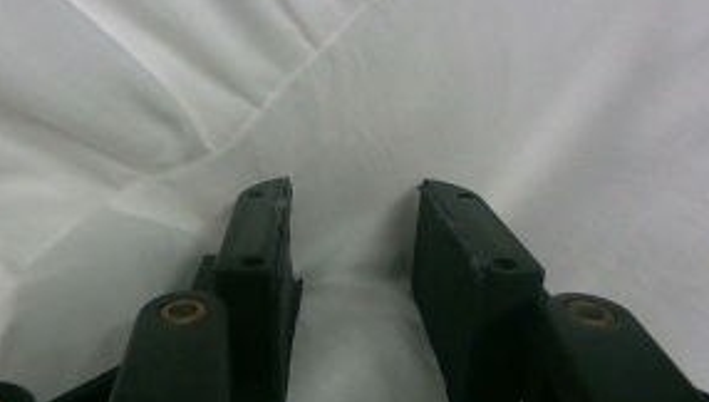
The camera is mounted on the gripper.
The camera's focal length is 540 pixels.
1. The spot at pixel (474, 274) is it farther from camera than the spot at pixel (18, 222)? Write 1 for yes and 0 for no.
0
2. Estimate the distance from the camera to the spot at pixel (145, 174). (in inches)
about 4.5 inches
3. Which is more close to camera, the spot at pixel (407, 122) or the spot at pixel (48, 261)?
the spot at pixel (48, 261)
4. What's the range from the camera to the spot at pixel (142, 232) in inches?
about 4.2 inches
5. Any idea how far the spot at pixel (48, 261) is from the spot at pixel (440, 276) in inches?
about 3.0 inches
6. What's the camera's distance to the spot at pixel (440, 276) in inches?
about 3.7 inches
